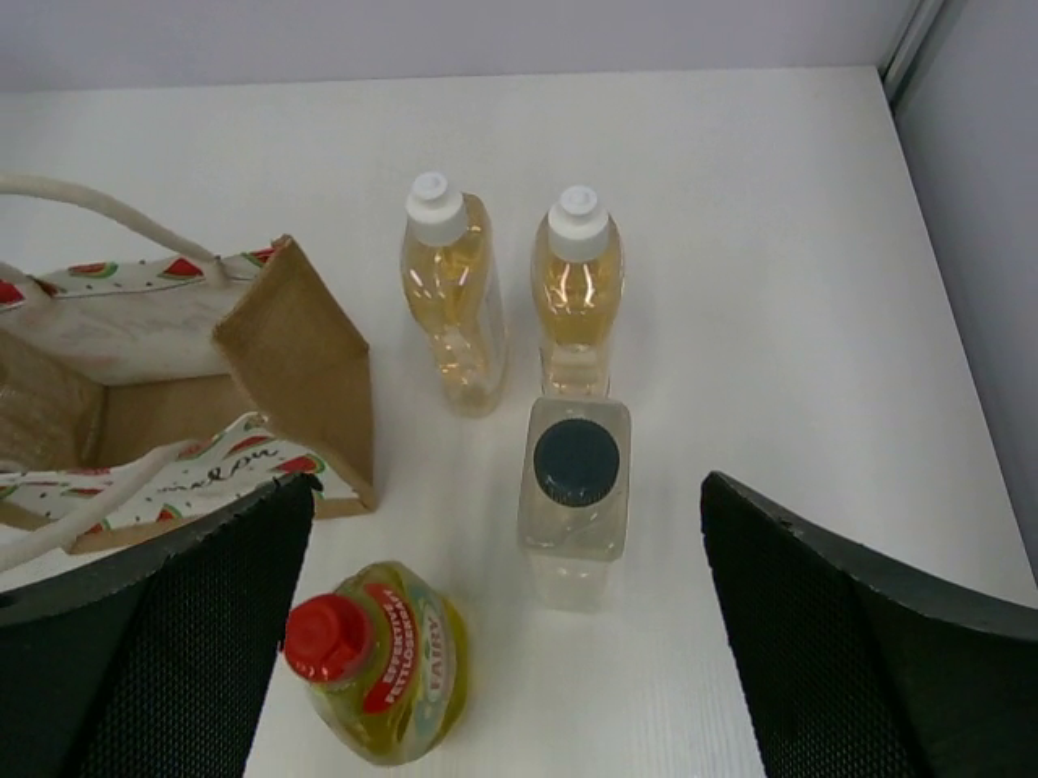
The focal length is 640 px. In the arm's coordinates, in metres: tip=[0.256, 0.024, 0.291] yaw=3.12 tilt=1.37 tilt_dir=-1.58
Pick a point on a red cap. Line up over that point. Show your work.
Red cap: at (330, 632)
Where the gripper would land: (542, 642)
Offset right in the image ≈ -0.064 m
Offset up in the image ≈ -0.023 m
Image right, in the arm's axes = (cos(yaw), sin(yaw)) = (cos(3.12), sin(3.12)) = (-1.000, 0.022)
Image up, in the arm's axes = (-sin(yaw), cos(yaw)) = (-0.022, -1.000)
Move = offset right × image right + offset up × image up = -0.064 × (-1.000, 0.022) + (-0.023) × (-0.022, -1.000) = (0.065, 0.022) m
Target = tip + move = (0.256, 0.024) + (0.065, 0.022) = (0.321, 0.046) m
Distance to move = √(0.065² + 0.022²) = 0.069 m
Lined up to begin with (within 0.02 m)? 0.069 ≥ 0.02, so no
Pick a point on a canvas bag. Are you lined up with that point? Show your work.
Canvas bag: at (174, 381)
Where the gripper would land: (542, 642)
Offset right in the image ≈ -0.282 m
Offset up in the image ≈ 0.191 m
Image right, in the arm's axes = (cos(yaw), sin(yaw)) = (cos(3.12), sin(3.12)) = (-1.000, 0.022)
Image up, in the arm's axes = (-sin(yaw), cos(yaw)) = (-0.022, -1.000)
Move = offset right × image right + offset up × image up = -0.282 × (-1.000, 0.022) + 0.191 × (-0.022, -1.000) = (0.278, -0.197) m
Target = tip + move = (0.256, 0.024) + (0.278, -0.197) = (0.534, -0.173) m
Distance to move = √(0.278² + (-0.197)²) = 0.341 m
Lined up (within 0.02 m)? 0.341 ≥ 0.02, so no
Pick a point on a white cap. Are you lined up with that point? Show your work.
White cap: at (578, 219)
Where the gripper would land: (542, 642)
Offset right in the image ≈ 0.027 m
Offset up in the image ≈ 0.168 m
Image right, in the arm's axes = (cos(yaw), sin(yaw)) = (cos(3.12), sin(3.12)) = (-1.000, 0.022)
Image up, in the arm's axes = (-sin(yaw), cos(yaw)) = (-0.022, -1.000)
Move = offset right × image right + offset up × image up = 0.027 × (-1.000, 0.022) + 0.168 × (-0.022, -1.000) = (-0.031, -0.167) m
Target = tip + move = (0.256, 0.024) + (-0.031, -0.167) = (0.225, -0.143) m
Distance to move = √((-0.031)² + (-0.167)²) = 0.170 m
Lined up (within 0.02 m)? 0.170 ≥ 0.02, so no
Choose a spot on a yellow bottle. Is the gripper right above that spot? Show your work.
Yellow bottle: at (448, 271)
Where the gripper would land: (542, 642)
Offset right in the image ≈ -0.042 m
Offset up in the image ≈ 0.167 m
Image right, in the arm's axes = (cos(yaw), sin(yaw)) = (cos(3.12), sin(3.12)) = (-1.000, 0.022)
Image up, in the arm's axes = (-sin(yaw), cos(yaw)) = (-0.022, -1.000)
Move = offset right × image right + offset up × image up = -0.042 × (-1.000, 0.022) + 0.167 × (-0.022, -1.000) = (0.038, -0.168) m
Target = tip + move = (0.256, 0.024) + (0.038, -0.168) = (0.294, -0.144) m
Distance to move = √(0.038² + (-0.168)²) = 0.172 m
Lined up (within 0.02 m)? 0.172 ≥ 0.02, so no
